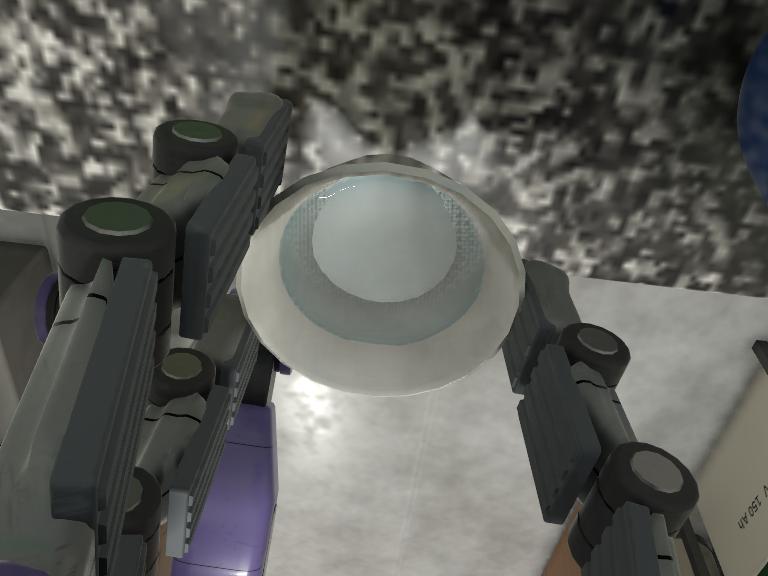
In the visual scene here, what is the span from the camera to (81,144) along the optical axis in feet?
0.76

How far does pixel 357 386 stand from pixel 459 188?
0.207 feet

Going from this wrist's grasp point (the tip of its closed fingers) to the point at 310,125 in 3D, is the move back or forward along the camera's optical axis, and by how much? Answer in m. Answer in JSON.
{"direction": "forward", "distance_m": 0.070}

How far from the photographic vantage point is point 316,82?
8.50 inches

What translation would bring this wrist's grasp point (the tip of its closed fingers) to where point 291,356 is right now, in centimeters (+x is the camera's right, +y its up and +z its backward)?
(-2.5, -1.3, -1.7)

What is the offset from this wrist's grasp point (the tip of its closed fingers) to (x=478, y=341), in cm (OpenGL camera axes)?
(2.3, -0.9, -1.4)

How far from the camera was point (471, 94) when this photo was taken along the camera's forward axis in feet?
0.71

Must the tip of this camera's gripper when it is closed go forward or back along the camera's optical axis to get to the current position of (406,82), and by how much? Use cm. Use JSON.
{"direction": "forward", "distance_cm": 6.0}

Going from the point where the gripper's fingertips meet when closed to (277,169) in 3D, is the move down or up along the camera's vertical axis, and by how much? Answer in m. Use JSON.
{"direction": "up", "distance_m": 0.030}

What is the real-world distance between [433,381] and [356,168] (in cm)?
6.3

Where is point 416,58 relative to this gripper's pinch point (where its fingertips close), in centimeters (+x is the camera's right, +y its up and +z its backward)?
(0.9, 7.7, -5.6)

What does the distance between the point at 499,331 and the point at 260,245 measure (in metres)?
0.06

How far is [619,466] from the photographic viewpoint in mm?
109

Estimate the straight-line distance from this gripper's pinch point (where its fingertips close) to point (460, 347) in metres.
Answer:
0.03

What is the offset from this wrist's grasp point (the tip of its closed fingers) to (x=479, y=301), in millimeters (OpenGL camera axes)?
(23, 1, -16)

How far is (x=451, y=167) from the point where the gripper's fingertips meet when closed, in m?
0.09

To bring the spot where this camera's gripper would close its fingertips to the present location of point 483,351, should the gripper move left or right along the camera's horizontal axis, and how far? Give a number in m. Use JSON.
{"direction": "right", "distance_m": 0.024}

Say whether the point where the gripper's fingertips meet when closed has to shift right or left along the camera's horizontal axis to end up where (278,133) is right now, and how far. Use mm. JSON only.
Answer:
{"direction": "left", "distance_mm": 22}

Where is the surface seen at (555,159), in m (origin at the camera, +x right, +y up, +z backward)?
(0.058, 0.044, -0.228)

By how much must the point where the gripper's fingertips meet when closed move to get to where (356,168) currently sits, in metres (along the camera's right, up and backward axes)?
(-0.007, 0.029, 0.017)
